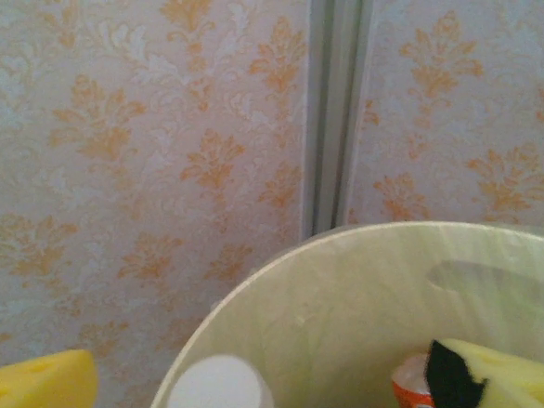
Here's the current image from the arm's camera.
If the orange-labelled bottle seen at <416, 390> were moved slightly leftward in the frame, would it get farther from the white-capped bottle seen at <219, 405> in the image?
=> No.
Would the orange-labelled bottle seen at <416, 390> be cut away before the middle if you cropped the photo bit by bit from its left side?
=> No.
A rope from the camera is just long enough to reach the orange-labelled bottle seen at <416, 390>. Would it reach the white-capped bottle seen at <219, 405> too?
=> Yes.
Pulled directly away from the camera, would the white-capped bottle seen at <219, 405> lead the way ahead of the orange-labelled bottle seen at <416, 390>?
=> No.
